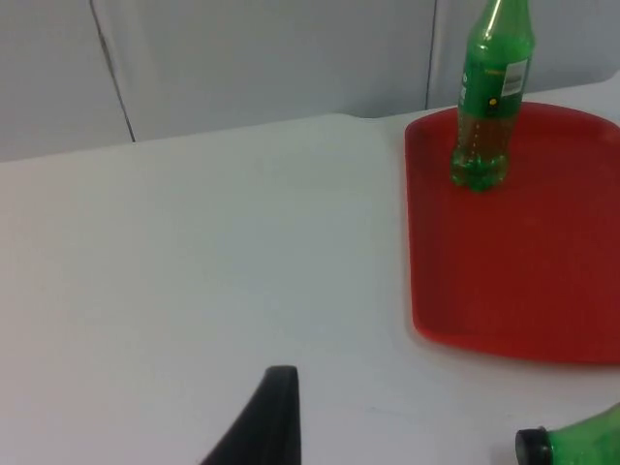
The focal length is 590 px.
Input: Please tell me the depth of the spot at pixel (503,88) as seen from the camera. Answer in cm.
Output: Maybe 56.7 cm.
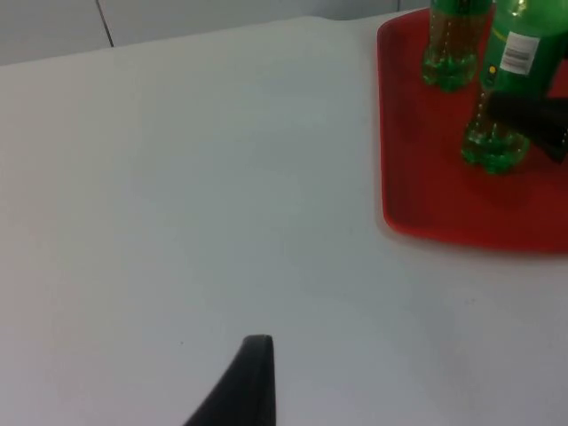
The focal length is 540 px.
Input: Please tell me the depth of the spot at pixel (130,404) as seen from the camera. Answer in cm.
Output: Maybe 41.0 cm.
